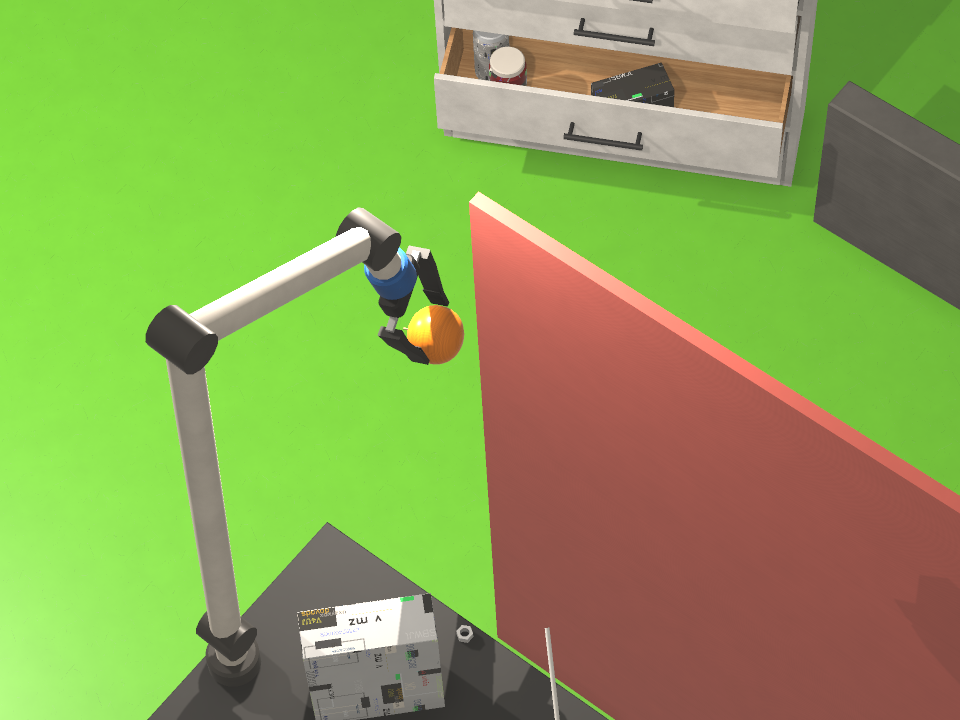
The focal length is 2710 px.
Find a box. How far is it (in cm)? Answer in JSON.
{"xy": [372, 658], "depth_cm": 331.8}
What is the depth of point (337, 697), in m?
3.400
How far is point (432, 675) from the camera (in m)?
3.385
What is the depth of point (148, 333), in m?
2.874
